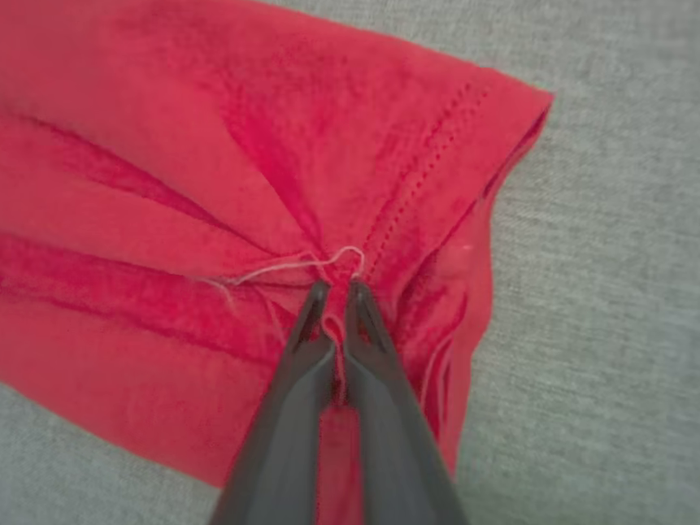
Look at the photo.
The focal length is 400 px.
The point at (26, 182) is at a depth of 121 mm.
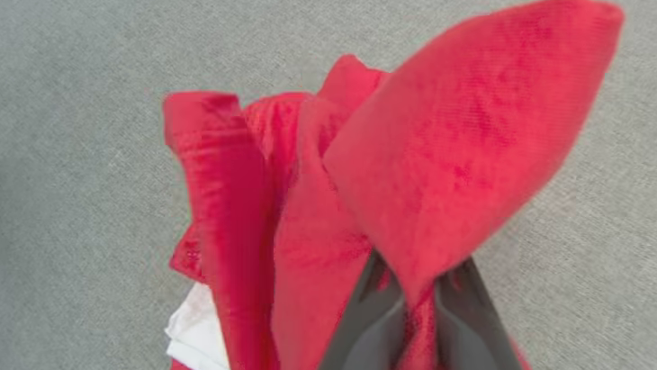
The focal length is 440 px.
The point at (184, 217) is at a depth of 282 mm.
